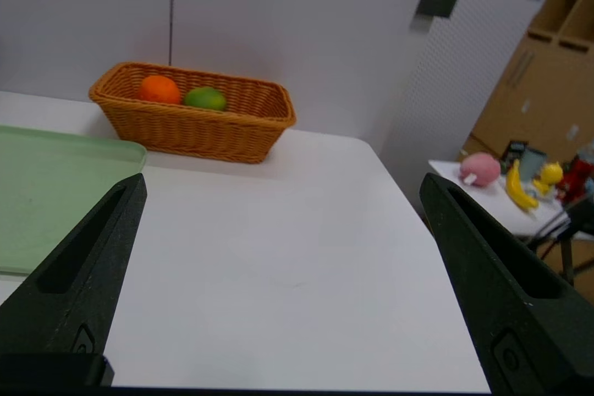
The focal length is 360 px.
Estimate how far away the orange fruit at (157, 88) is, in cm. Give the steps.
Real span ≈ 6.0 cm
Opposite edges: (140, 86), (179, 91)
Span in pixels = √((179 − 140)² + (91 − 86)²) = 39 px
Distance = focal length × real span ÷ span in pixels = 360 × 6.0 ÷ 39 = 55.4 cm
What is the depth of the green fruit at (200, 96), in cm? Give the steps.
Real span ≈ 6.3 cm
Opposite edges: (186, 94), (225, 100)
Span in pixels = √((225 − 186)² + (100 − 94)²) = 39 px
Distance = focal length × real span ÷ span in pixels = 360 × 6.3 ÷ 39 = 58.2 cm
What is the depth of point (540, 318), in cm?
6.6
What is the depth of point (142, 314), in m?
0.31
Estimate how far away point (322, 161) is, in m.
0.60
